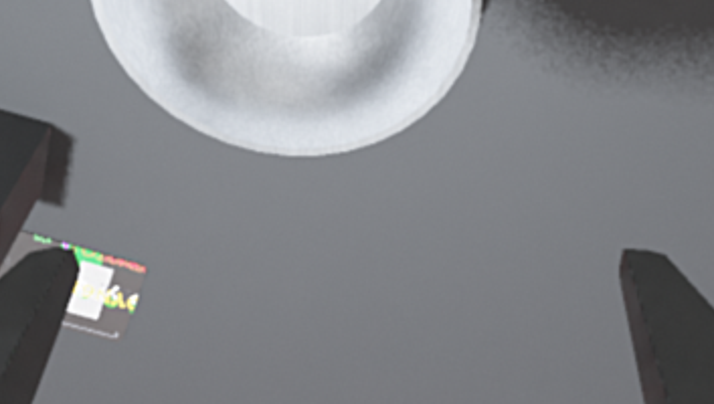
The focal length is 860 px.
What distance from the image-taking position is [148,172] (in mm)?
347

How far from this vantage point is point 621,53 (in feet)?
0.979

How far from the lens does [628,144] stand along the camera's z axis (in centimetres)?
32.4

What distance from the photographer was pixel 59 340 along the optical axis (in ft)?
1.369

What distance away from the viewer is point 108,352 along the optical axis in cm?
42.2

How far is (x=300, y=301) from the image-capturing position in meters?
0.392

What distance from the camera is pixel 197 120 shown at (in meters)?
0.284

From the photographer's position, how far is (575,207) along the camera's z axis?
1.137 ft
